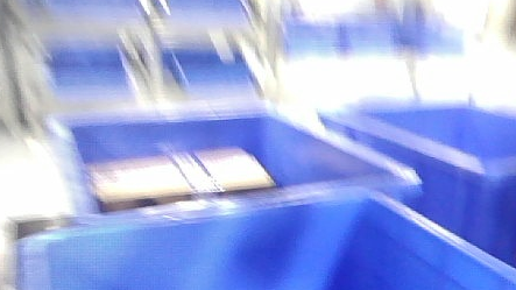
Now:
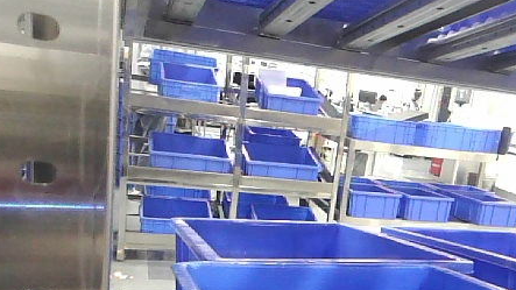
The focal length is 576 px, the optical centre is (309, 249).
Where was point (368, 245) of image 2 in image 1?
[297, 152]
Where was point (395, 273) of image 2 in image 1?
[325, 210]
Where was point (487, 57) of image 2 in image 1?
out of view
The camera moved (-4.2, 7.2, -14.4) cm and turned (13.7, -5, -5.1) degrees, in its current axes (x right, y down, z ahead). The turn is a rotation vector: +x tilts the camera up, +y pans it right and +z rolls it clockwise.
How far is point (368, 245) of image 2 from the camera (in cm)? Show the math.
In image 1: (297, 152)
Lens distortion: small
Without the rotation = (297, 152) rotated by (-13.7, 5, 5.1) degrees = (350, 292)
Parallax in y = 292 - 245 = 47 px
Pixels from centre = 292 - 249 = 43 px
Depth = (focal length * move down - pixels from centre * move ahead) / parallax = (576 * 7.2 - 43 * (-14.4)) / 47 = (4147.2 - (-619.2)) / 47 = 4766.4 / 47 = 101.4 cm
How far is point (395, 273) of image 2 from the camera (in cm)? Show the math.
In image 1: (325, 210)
Lens distortion: small
Without the rotation = (325, 210) rotated by (-13.7, 5, 5.1) degrees = (374, 353)
Parallax in y = 353 - 273 = 80 px
Pixels from centre = 353 - 249 = 104 px
Depth = (focal length * move down - pixels from centre * move ahead) / parallax = (576 * 7.2 - 104 * (-14.4)) / 80 = (4147.2 - (-1497.6)) / 80 = 5644.8 / 80 = 70.6 cm
